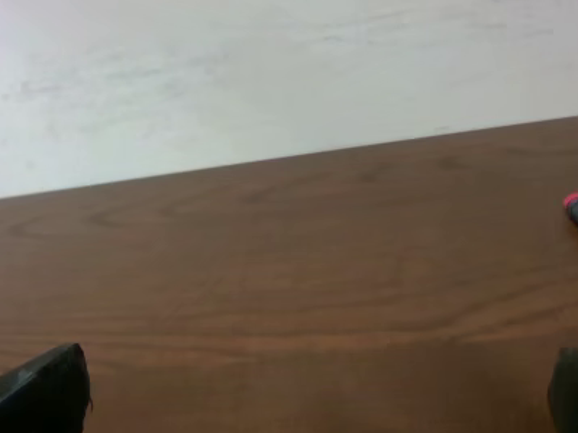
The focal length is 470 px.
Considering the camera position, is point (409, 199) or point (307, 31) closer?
point (409, 199)

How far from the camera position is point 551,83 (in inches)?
21.30

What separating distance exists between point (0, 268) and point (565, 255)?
55.4cm

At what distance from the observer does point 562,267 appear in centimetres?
34.2

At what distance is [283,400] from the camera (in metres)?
0.30

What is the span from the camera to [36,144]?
655mm

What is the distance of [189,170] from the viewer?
65.1 centimetres

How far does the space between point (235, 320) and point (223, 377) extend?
0.06m

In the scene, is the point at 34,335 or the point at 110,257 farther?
the point at 110,257

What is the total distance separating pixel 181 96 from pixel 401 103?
27.5cm

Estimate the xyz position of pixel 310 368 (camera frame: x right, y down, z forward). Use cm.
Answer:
(1.5, 10.1, 31.3)

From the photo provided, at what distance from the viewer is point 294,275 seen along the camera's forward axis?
40.4 cm

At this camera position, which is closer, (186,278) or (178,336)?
(178,336)

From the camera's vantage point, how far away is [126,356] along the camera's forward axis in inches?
14.24

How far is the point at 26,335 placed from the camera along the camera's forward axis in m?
0.41

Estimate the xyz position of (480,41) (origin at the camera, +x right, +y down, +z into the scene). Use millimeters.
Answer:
(220, -202, 524)

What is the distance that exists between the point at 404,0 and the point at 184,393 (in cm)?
45.2
